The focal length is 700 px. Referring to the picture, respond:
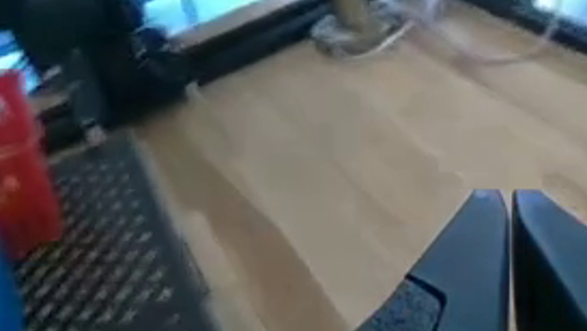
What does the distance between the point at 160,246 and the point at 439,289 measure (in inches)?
11.22

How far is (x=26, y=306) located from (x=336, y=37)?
1.667ft

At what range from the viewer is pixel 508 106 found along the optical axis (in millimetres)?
593

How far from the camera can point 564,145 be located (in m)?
0.524

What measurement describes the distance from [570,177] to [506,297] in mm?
460

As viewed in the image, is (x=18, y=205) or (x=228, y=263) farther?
(x=228, y=263)

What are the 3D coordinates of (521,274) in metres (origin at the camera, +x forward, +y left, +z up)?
(0.085, -0.028, -0.014)

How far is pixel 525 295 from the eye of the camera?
8.5 cm

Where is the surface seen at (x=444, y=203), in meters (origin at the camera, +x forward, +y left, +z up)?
(0.520, -0.114, -0.029)

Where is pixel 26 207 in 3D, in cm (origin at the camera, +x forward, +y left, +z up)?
(38.4, 12.7, -1.9)

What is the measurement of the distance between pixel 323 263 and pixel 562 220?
0.428 meters

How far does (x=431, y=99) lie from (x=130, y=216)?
346mm

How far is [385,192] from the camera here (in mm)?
553

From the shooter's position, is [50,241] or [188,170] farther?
[188,170]

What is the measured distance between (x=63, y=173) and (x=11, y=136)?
35mm

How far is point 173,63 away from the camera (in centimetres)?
79.9

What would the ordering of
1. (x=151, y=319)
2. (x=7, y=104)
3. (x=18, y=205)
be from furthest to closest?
(x=7, y=104) > (x=18, y=205) > (x=151, y=319)

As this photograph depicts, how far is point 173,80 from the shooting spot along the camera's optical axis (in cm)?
78.6

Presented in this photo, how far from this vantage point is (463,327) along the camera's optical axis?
63mm

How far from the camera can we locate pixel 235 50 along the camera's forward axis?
32.64 inches

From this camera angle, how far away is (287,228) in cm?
55.7

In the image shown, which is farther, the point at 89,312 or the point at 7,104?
the point at 7,104

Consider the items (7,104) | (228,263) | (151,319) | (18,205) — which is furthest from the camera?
(228,263)
